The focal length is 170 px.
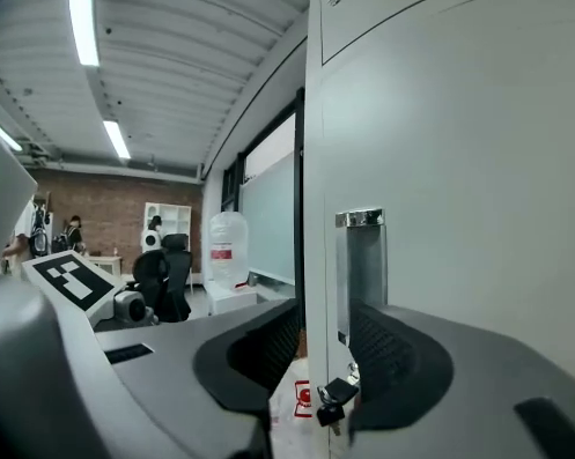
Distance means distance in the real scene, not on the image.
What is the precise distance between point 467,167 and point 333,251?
111mm

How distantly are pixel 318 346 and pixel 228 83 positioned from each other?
2.436 metres

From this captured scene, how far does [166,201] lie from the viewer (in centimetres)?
386.4

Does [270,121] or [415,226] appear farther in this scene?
[270,121]

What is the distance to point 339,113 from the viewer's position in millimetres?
136

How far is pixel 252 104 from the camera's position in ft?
5.730

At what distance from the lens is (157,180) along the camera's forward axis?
3771mm

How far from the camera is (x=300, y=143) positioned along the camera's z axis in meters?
1.383

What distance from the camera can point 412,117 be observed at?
8.2 centimetres

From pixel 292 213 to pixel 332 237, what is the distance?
1.438m

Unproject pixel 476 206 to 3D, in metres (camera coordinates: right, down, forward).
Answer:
(0.093, -0.010, 0.057)

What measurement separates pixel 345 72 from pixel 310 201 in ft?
0.450

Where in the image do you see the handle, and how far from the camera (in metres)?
[362,268], 0.118 metres

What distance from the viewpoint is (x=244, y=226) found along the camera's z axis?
1.244 metres

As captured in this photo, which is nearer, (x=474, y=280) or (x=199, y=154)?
(x=474, y=280)

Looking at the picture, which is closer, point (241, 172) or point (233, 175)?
point (241, 172)

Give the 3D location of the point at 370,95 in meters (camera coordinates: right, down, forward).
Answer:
(0.063, -0.108, 0.107)

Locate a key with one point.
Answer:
(334,398)

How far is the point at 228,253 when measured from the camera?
1162 millimetres
